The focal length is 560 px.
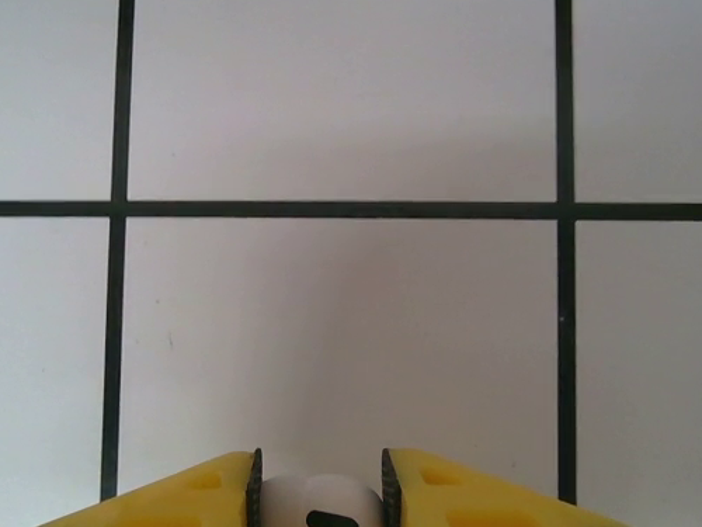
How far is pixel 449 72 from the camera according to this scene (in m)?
0.126

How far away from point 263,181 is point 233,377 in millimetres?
44

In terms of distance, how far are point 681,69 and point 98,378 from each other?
0.146 metres

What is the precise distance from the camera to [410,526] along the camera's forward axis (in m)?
0.067

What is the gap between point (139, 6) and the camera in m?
0.128

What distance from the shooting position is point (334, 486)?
95 mm

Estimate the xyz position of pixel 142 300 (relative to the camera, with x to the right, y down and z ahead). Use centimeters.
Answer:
(-4.7, 0.8, 12.2)

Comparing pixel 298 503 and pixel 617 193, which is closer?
pixel 298 503

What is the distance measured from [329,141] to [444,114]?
0.026 m

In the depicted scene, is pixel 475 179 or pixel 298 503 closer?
pixel 298 503

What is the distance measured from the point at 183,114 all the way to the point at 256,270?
4.0cm

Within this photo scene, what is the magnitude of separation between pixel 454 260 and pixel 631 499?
0.062m

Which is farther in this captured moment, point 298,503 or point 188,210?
point 188,210

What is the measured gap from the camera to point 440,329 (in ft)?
0.399

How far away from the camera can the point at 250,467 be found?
0.081 m

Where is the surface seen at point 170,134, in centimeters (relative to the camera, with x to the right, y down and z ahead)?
(-4.2, -3.0, 12.5)

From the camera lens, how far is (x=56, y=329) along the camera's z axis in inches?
4.80

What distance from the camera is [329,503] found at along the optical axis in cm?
9.3

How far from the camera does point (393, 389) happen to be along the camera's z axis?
4.75 inches

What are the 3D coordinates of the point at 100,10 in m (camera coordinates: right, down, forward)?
(-0.059, -0.060, 0.128)
